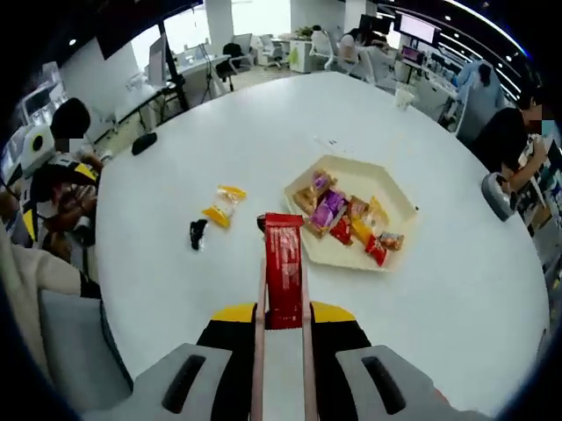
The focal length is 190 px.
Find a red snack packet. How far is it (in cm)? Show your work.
Location: (282, 227)
Opposite edges: (266, 271), (300, 271)
Apparent size = 300 - 266 = 34 px
Real size ≈ 2.5 cm
Depth = focal length × real size / apparent size = 190 × 2.5 / 34 = 14.0 cm
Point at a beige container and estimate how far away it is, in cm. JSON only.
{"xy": [363, 180], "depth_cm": 31.7}
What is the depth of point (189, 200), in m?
0.310
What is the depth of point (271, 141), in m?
0.389
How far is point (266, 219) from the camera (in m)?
0.142
